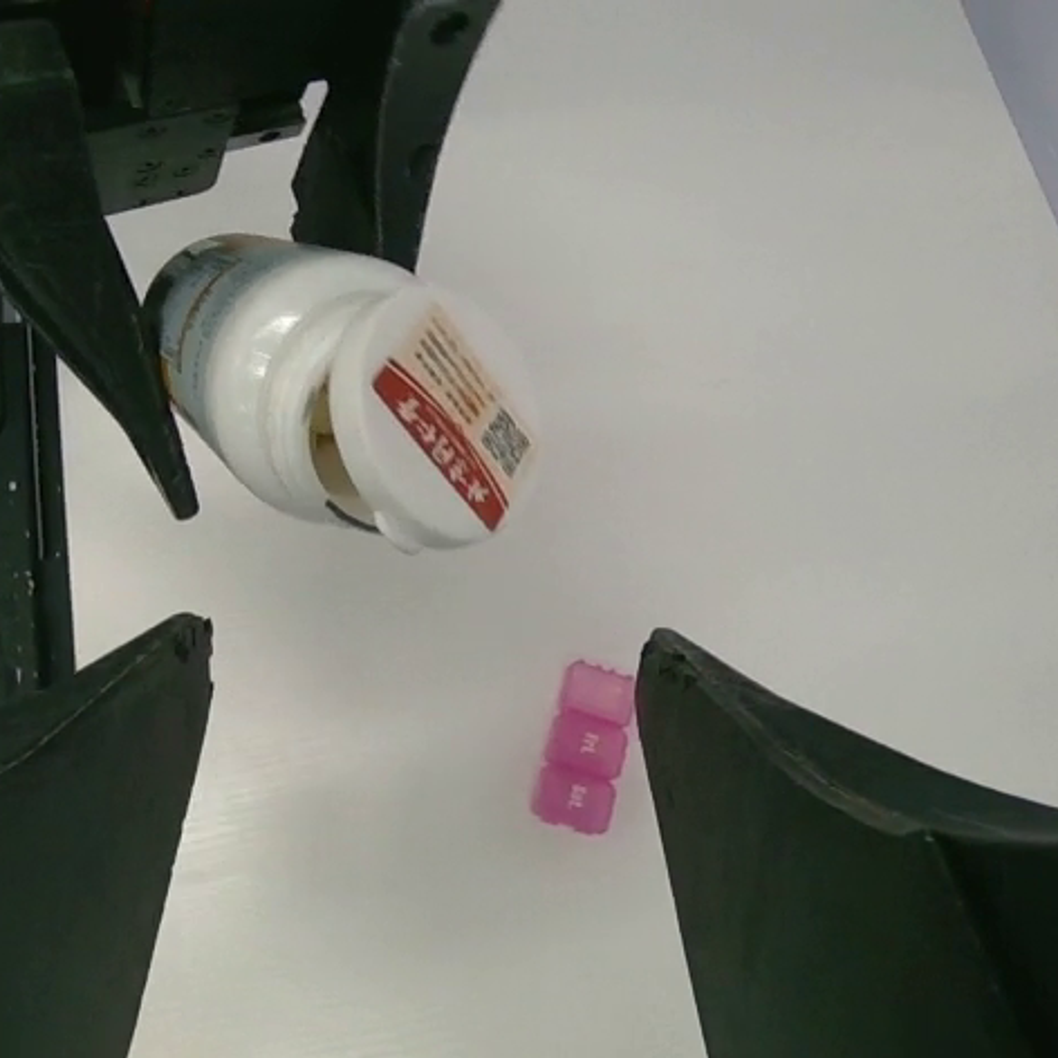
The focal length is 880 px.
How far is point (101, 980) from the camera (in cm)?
10.4
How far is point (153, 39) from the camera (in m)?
0.153
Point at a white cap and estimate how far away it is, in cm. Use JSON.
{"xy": [435, 424], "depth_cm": 13.2}
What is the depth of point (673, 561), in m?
0.516
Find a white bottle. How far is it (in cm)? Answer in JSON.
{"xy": [359, 397], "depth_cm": 12.3}
